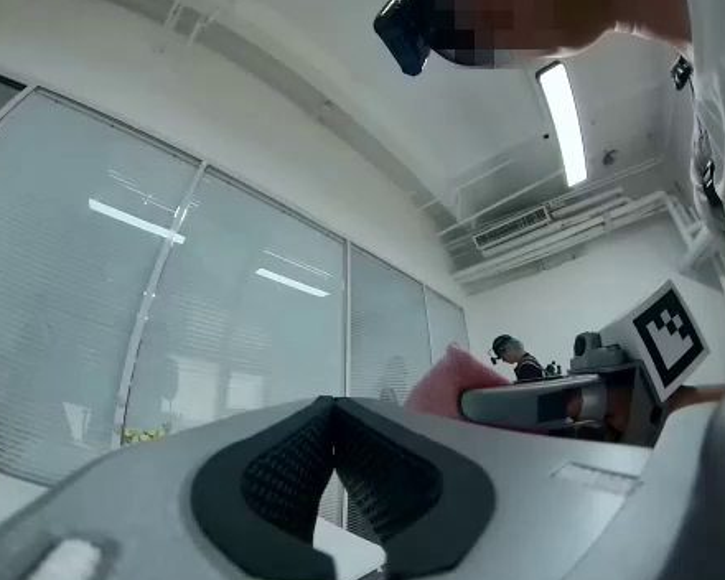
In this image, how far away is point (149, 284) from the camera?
2.675 feet

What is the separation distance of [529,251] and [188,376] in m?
3.324

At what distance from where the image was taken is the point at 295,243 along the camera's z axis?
4.931ft

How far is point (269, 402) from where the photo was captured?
107.6cm

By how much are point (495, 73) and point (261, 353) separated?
8.889 ft

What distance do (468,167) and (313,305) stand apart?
7.368 feet

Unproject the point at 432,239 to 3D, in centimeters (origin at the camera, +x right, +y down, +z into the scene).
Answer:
(90.4, -63.7, 314.6)

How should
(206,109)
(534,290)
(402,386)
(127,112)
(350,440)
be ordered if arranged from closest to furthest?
(350,440) → (127,112) → (206,109) → (402,386) → (534,290)

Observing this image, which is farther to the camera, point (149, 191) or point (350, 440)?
point (149, 191)

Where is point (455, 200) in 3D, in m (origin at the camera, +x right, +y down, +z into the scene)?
(1.125, -1.053, 2.825)

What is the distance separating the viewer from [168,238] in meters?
0.923

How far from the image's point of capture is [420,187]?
2754mm

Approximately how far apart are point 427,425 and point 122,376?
1109 millimetres

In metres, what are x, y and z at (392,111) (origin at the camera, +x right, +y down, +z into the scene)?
(0.319, -1.610, 1.967)

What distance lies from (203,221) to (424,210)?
2.654m

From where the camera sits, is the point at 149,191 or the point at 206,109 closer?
the point at 149,191

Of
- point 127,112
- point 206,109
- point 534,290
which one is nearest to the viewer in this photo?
point 127,112

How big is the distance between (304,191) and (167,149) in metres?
0.942

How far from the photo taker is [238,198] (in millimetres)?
1274

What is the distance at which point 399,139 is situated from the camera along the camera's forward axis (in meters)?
2.210

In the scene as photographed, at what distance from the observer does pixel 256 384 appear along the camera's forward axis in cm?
105.8

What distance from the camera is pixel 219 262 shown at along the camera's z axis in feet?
3.585

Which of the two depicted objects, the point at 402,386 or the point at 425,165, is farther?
the point at 425,165
